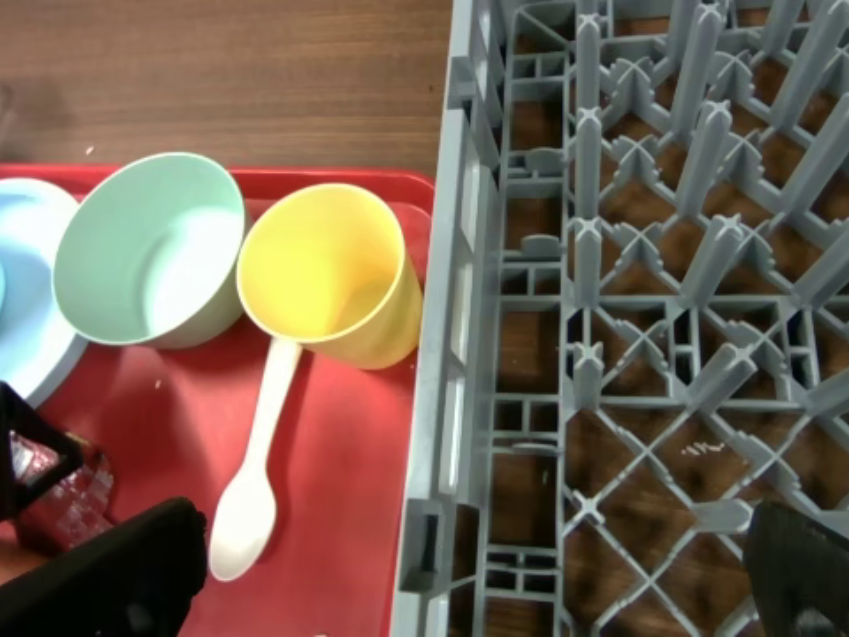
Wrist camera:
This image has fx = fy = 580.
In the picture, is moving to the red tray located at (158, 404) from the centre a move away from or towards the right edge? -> Away from
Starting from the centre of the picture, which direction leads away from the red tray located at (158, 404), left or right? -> Right
